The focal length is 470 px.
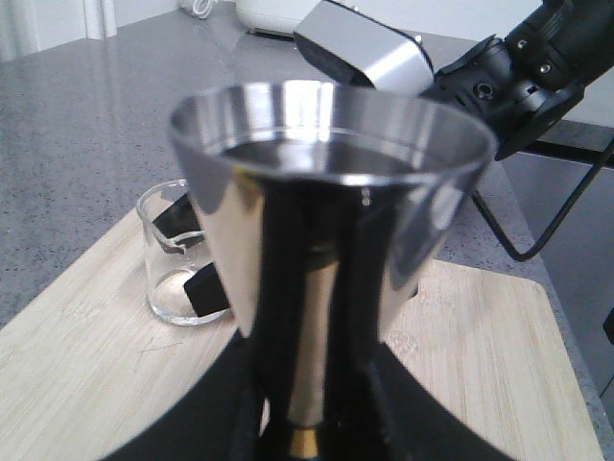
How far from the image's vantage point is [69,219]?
0.340m

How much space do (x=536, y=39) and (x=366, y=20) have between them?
128 mm

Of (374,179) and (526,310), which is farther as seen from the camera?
(526,310)

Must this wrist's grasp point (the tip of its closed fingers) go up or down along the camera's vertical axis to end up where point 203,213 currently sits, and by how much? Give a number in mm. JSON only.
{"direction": "up", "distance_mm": 33}

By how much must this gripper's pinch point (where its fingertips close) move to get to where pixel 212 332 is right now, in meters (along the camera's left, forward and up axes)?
(0.048, 0.127, -0.029)

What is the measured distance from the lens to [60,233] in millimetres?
324

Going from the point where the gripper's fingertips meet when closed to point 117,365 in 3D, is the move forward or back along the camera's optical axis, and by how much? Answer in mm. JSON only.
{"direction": "forward", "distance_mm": 103}

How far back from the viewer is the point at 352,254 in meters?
0.068

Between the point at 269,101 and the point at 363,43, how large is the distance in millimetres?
93

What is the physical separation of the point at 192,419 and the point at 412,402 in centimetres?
3.1

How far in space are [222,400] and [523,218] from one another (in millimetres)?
421

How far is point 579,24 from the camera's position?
262 mm

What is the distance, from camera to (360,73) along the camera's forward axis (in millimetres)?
196

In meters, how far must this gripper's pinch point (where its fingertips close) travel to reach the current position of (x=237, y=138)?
0.054

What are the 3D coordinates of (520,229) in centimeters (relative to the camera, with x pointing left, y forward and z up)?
(-18.5, 41.4, -1.5)

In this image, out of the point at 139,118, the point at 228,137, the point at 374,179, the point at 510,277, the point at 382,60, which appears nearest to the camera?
the point at 374,179

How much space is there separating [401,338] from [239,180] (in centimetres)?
21.0

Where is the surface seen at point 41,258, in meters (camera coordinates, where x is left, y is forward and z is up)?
(0.167, 0.300, -0.030)

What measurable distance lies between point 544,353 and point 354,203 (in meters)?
0.242

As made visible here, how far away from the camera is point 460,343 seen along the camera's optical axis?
25.8cm

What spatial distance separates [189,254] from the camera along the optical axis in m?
0.262

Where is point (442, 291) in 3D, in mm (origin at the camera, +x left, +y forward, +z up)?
(-84, 296, -50)

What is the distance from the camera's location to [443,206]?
0.075 meters

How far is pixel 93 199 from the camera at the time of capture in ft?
1.200

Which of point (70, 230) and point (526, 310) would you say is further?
point (70, 230)

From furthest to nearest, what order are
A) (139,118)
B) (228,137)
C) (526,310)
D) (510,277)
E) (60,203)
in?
(139,118) > (60,203) > (510,277) > (526,310) > (228,137)

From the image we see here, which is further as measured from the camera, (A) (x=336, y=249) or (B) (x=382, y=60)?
(B) (x=382, y=60)
